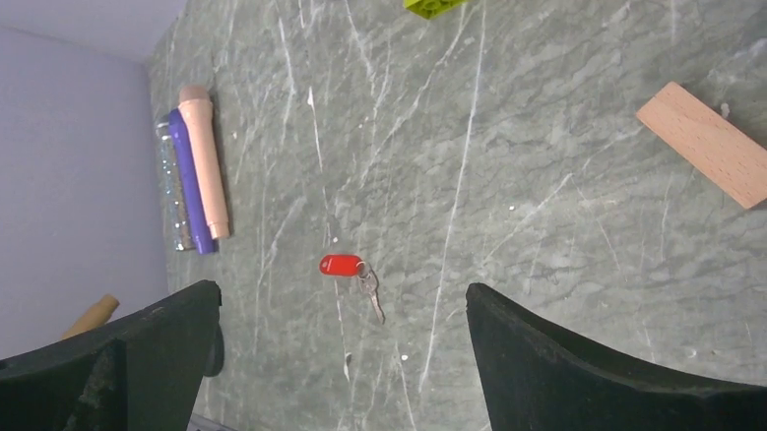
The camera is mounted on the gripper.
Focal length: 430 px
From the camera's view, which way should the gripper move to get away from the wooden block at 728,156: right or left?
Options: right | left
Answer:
left
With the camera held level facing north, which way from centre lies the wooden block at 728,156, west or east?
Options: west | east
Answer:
east
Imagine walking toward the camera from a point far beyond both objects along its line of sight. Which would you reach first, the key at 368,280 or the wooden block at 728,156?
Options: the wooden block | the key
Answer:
the key
